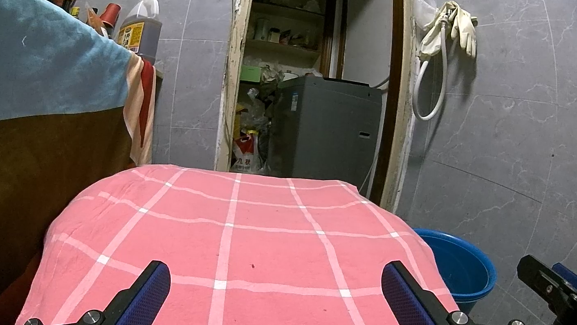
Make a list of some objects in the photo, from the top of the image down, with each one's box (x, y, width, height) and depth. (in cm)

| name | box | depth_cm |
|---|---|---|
| white rubber glove | [420, 1, 38, 59] | 69.9 |
| red plastic cup | [100, 3, 21, 24] | 53.6 |
| green box | [240, 65, 22, 18] | 177.7 |
| dark gray washing machine | [268, 76, 114, 114] | 122.8 |
| blue plastic bucket | [414, 229, 82, 85] | 42.5 |

